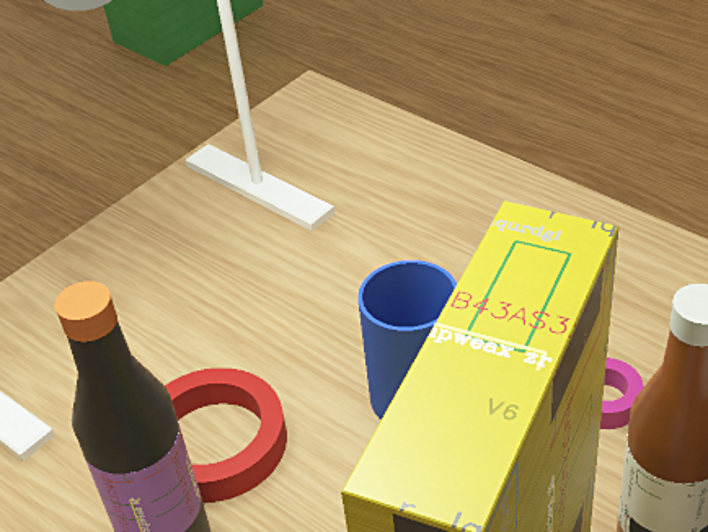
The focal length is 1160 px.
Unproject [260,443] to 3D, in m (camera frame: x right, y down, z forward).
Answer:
(-0.066, 0.126, 0.823)

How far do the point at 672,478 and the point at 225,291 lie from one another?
1.465ft

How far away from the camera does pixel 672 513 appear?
2.215 ft

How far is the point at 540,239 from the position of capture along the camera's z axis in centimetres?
55.3

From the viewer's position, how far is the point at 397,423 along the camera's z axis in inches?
18.78

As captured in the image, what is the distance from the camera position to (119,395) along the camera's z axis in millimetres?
671

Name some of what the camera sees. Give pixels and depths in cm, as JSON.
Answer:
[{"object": "bottle", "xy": [677, 449], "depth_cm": 63.9}]

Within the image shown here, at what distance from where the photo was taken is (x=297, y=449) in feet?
2.78

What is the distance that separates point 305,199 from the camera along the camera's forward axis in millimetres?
1039

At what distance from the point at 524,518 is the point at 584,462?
0.456 ft

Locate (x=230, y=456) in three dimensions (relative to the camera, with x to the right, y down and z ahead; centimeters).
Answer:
(-9.0, 13.9, 84.8)

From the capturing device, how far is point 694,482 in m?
0.65

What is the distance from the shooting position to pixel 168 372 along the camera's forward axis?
91.5 cm
